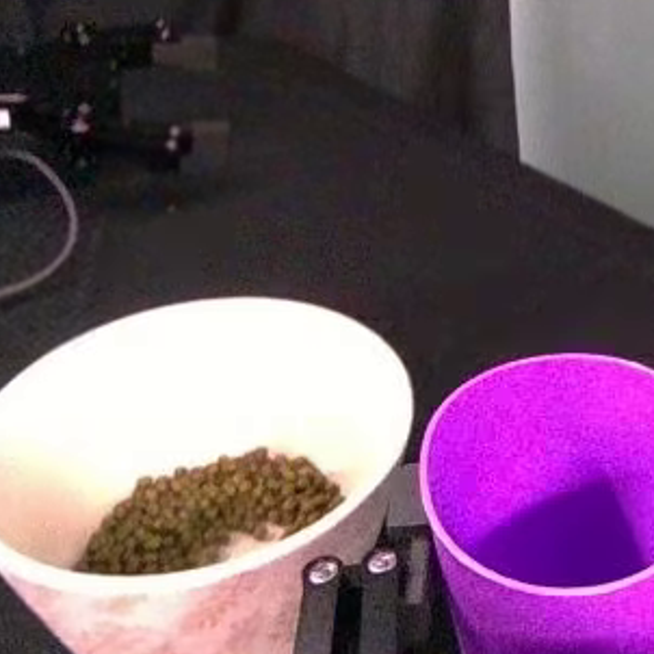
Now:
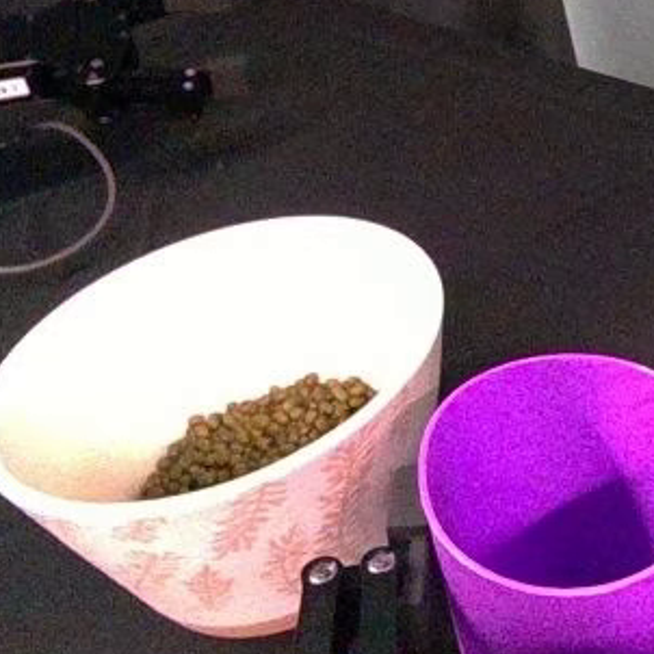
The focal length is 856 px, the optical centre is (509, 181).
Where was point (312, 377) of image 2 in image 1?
[262, 452]
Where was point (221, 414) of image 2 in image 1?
[169, 479]
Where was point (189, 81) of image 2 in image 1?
[173, 140]
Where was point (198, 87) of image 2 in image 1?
[180, 147]
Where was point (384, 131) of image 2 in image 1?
[338, 200]
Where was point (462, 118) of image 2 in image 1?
[415, 199]
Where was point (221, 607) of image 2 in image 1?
out of view
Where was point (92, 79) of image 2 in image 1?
[78, 124]
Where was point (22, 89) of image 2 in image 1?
[4, 122]
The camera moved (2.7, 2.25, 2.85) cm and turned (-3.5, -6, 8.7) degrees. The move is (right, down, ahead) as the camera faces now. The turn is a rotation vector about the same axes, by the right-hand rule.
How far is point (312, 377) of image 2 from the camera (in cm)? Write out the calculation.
Same point in image 1: (262, 452)
Lens distortion: small
With the camera's turn undone = (262, 452) rotated by (3.5, 6, -8.7) degrees = (398, 417)
Parallax in x = 398 - 312 = 86 px
Pixels from centre = 398 - 509 = -111 px
Depth = (focal length * move right - pixels from centre * move ahead) / parallax = (856 * 2.7 - (-111) * 2.85) / 86 = (2311.2 - (-316.35)) / 86 = 2627.55 / 86 = 30.6 cm
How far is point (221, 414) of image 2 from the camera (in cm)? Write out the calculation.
Same point in image 1: (169, 479)
Lens distortion: small
With the camera's turn undone = (169, 479) rotated by (3.5, 6, -8.7) degrees = (316, 452)
Parallax in x = 316 - 221 = 95 px
Pixels from centre = 316 - 509 = -193 px
Depth = (focal length * move right - pixels from centre * move ahead) / parallax = (856 * 2.7 - (-193) * 2.85) / 95 = (2311.2 - (-550.05)) / 95 = 2861.25 / 95 = 30.1 cm
